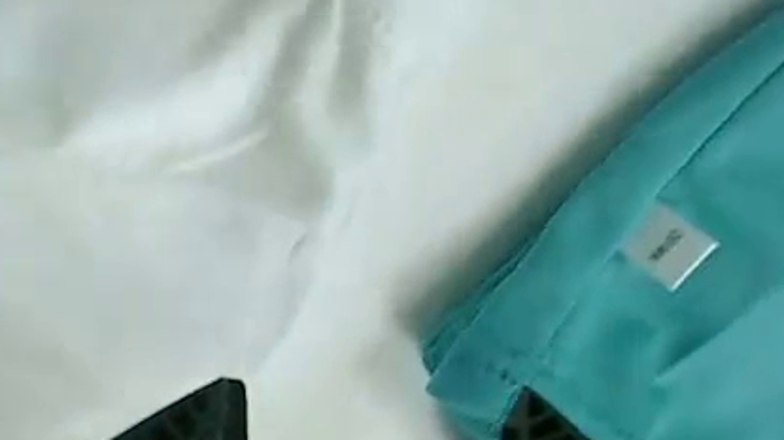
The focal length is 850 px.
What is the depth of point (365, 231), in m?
0.205
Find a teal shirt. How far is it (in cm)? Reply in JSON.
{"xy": [692, 325], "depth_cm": 19.2}
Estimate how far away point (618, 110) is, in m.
0.193
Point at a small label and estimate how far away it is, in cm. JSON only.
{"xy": [667, 248], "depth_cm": 18.5}
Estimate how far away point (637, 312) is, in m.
0.192
